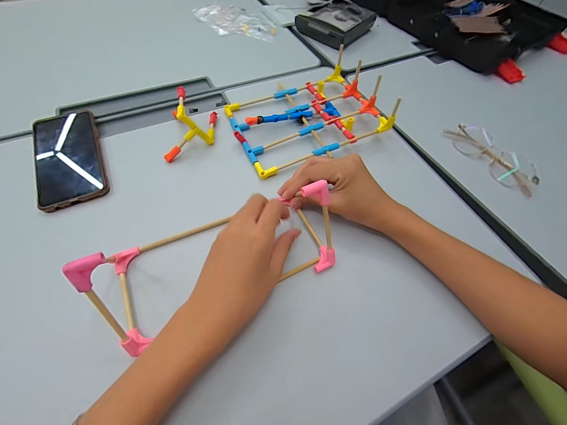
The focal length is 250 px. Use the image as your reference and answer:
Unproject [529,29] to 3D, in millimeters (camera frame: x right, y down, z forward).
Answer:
(610, -455, 624)

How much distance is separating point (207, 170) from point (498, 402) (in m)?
1.076

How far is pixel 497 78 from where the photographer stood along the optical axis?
1.763 feet

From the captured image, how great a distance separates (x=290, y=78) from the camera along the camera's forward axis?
510mm

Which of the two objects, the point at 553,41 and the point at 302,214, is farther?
the point at 553,41

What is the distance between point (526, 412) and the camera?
720mm

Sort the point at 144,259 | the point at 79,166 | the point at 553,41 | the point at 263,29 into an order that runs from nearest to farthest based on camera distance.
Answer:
the point at 144,259, the point at 79,166, the point at 263,29, the point at 553,41

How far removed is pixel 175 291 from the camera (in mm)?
272

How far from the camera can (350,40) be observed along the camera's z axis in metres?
0.551

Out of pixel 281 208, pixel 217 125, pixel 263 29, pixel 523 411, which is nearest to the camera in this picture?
pixel 281 208

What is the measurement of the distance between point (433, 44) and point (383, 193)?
532 mm

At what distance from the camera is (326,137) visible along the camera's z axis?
0.403m

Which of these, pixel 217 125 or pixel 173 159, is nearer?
pixel 173 159

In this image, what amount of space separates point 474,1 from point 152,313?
103.8 cm

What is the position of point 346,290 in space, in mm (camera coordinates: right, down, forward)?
(70, 86, 278)

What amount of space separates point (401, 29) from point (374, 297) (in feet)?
2.143

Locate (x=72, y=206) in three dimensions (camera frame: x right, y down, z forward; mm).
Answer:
(-259, -8, 308)

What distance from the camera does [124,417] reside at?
0.555 feet

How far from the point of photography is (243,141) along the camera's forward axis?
0.372 metres

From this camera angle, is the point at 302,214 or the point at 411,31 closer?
the point at 302,214

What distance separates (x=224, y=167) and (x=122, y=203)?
13.9cm

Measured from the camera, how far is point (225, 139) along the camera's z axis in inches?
14.96

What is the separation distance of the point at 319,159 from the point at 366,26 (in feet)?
1.558
